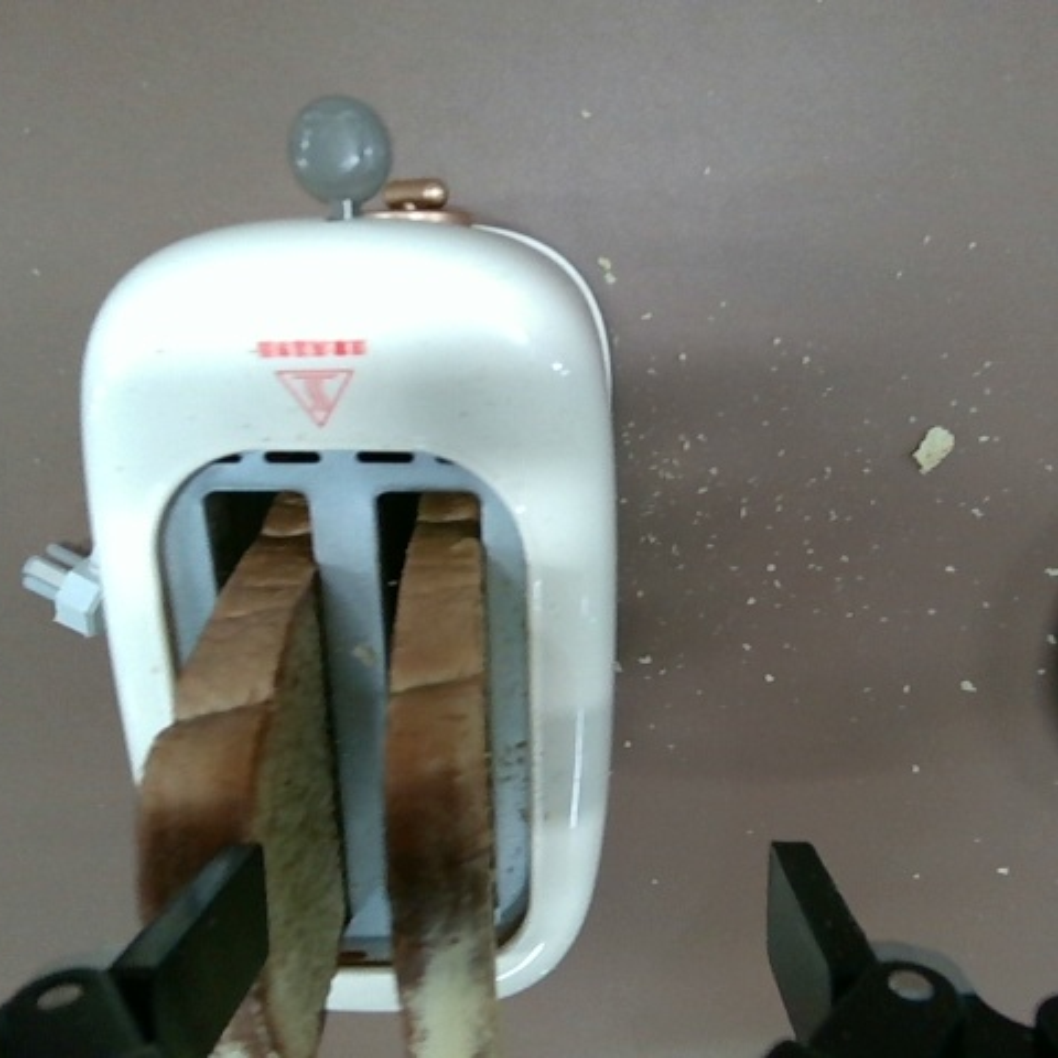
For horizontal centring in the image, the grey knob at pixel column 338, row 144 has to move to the right.
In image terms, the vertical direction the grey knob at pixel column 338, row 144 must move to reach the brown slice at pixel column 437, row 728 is down.
